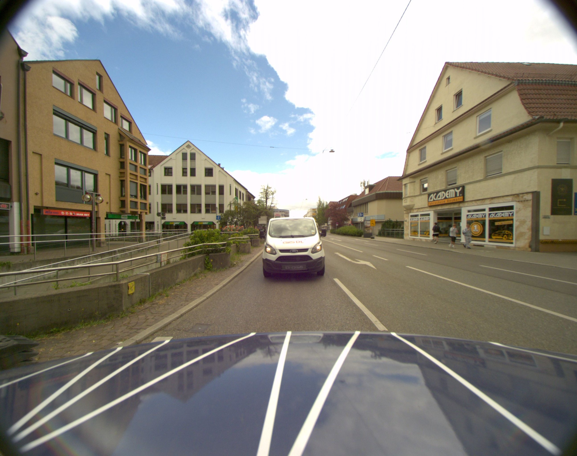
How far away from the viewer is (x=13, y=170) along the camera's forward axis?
448 inches

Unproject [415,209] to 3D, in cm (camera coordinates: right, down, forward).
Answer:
(1348, -223, 2167)

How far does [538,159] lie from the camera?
437 inches

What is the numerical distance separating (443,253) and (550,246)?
195 inches

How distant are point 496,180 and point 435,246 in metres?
5.72

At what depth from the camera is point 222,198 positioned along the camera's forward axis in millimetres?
36725

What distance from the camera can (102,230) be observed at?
16.8 metres

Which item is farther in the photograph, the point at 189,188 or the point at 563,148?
the point at 189,188

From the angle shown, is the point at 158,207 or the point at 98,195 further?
the point at 158,207

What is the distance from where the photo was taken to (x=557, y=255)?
429 inches

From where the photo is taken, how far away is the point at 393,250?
46.7 ft

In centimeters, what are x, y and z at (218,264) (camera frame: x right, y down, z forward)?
(-257, 122, 730)

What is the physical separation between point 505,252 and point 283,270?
15.0 metres

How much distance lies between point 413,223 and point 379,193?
1638 cm

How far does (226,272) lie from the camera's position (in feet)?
24.7

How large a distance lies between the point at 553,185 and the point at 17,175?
30.0 meters

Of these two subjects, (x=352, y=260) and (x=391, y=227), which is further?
(x=391, y=227)

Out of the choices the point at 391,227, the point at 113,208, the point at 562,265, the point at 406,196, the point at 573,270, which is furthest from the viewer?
the point at 391,227

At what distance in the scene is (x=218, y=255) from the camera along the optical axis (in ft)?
25.1

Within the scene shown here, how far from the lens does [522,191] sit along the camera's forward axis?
38.8 ft

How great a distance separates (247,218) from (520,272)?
26903 millimetres

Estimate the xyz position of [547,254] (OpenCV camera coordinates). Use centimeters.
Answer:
(1414, 133, 1111)

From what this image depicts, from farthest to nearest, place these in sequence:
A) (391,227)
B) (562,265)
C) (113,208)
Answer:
(391,227), (113,208), (562,265)
